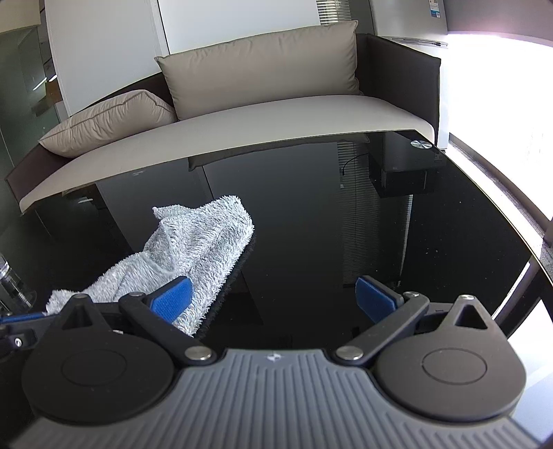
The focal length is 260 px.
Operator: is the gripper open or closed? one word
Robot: Open
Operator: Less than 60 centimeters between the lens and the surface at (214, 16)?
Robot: no
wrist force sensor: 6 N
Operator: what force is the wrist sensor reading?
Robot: The wrist force sensor reads 6 N.
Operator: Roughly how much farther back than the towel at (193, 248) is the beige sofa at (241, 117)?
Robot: About 60.6 centimeters further away.
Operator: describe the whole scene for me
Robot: A gripper with dark fingers and blue pads is over a glossy black table with a crumpled grey towel on its left side. A dark box sits near the far right of the table. Behind it is a beige sofa with dark arms and two cushions, and bright light comes in from the right.
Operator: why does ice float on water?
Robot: Ice is less dense than liquid water because its molecules spread out into an open crystal structure when it freezes.
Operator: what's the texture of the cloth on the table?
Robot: It looks fluffy, like terry cloth.
